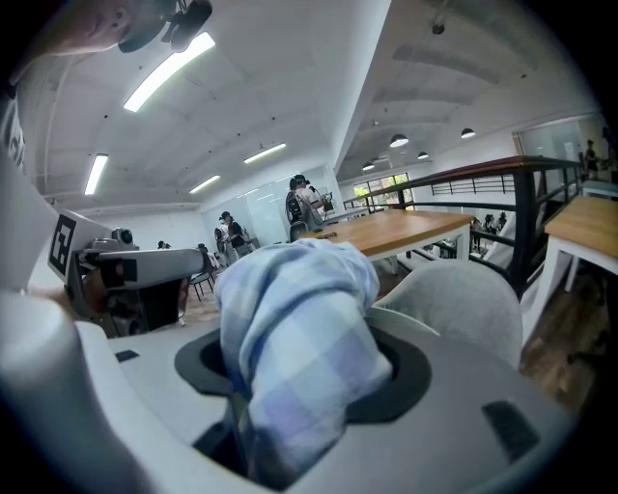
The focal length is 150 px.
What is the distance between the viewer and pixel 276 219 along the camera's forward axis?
507.4 cm

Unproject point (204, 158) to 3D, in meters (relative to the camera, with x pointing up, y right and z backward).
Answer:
(2.754, -3.041, -3.608)

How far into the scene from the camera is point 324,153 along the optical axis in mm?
4189

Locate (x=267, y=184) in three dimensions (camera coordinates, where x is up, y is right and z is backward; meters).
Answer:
(2.157, -1.187, -4.723)

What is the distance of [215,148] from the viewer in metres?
3.39

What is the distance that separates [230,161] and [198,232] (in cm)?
299.5

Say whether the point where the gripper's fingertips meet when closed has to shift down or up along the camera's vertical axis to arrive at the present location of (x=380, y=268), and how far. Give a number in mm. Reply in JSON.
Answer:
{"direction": "down", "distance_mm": 231}

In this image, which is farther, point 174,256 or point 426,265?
point 426,265

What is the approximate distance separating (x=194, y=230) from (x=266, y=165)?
3718 mm

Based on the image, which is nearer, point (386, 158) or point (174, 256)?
point (174, 256)

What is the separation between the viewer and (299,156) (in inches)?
169.29

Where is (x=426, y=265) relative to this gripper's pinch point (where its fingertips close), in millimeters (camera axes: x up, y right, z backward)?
(12, 285, -163)

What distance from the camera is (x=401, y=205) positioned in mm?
1402

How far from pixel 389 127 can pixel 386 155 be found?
1305mm

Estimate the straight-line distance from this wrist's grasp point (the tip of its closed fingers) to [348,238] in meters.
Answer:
0.73

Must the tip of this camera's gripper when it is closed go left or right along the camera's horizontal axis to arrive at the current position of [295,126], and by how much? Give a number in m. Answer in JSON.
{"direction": "left", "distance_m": 0.188}

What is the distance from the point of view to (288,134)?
3.94 meters

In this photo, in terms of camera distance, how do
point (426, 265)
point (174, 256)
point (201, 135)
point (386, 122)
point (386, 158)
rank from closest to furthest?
point (174, 256)
point (426, 265)
point (201, 135)
point (386, 122)
point (386, 158)

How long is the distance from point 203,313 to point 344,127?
13.266 feet

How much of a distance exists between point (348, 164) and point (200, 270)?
259.23 inches

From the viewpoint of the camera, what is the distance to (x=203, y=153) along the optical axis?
132.87 inches

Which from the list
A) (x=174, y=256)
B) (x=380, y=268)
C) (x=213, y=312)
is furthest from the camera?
(x=213, y=312)

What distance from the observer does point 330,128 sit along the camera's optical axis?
9.662ft

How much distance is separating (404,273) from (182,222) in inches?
254.97

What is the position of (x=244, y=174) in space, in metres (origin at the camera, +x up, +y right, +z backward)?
(2.597, -2.039, -4.657)

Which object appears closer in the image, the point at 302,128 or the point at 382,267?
the point at 382,267

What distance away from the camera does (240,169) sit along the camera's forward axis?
15.092 feet
